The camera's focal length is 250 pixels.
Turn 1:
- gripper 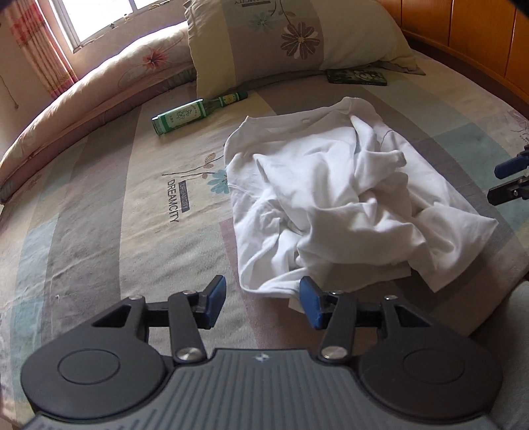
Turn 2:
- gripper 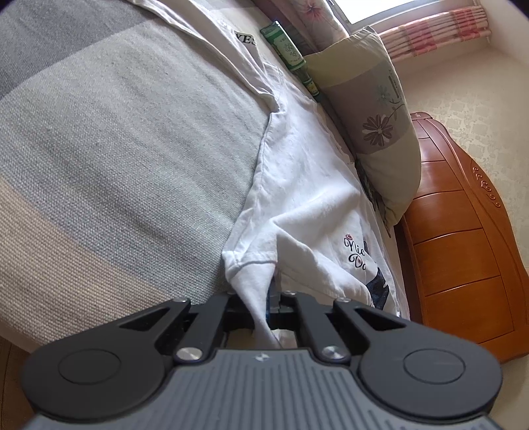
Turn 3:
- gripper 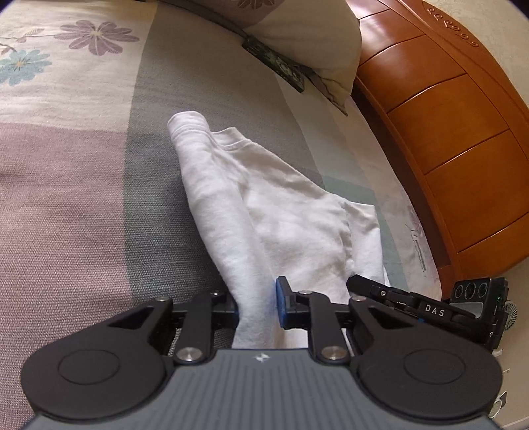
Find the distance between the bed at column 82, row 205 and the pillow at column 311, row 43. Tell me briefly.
Around 521 millimeters.
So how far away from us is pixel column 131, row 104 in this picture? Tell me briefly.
Around 171 millimeters.
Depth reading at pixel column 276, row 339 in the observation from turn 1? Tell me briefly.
Its depth is about 243 millimeters.
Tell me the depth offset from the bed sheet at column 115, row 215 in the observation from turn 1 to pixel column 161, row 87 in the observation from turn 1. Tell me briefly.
Close to 299 millimeters.
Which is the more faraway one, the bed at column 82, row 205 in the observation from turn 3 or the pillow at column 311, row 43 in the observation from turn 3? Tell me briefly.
The pillow is farther.
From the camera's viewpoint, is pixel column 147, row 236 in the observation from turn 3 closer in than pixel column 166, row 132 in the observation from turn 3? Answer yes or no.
Yes.
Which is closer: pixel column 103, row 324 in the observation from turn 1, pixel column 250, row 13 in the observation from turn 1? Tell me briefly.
Pixel column 103, row 324 in the observation from turn 1 sits closer.
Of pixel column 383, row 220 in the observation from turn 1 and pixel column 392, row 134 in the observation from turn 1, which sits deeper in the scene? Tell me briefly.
Pixel column 392, row 134 in the observation from turn 1.
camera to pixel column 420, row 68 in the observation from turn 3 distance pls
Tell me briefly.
About 598 millimeters from the camera.
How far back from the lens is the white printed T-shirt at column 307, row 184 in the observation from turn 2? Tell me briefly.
Around 275 millimeters.
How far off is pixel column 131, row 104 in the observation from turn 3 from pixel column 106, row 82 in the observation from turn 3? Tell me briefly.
Best guess: 39 millimeters.
